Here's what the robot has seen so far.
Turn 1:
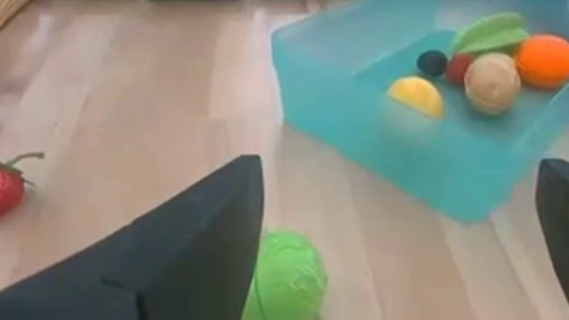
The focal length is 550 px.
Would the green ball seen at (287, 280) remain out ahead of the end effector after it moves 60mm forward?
yes

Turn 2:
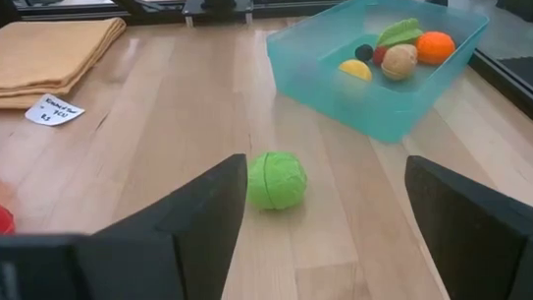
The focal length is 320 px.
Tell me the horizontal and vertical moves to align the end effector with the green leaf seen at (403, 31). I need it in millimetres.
right 140mm; up 12mm

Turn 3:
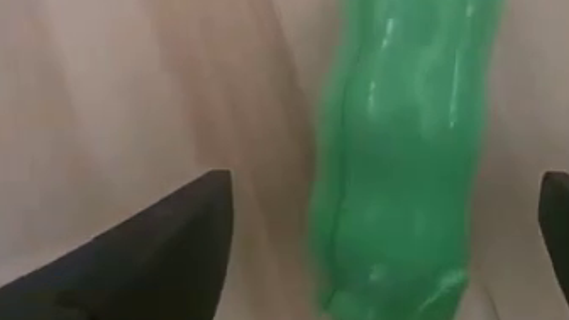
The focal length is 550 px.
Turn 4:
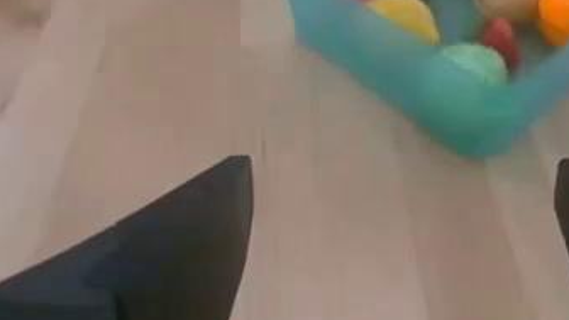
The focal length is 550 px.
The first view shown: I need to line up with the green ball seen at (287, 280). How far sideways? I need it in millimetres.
left 39mm

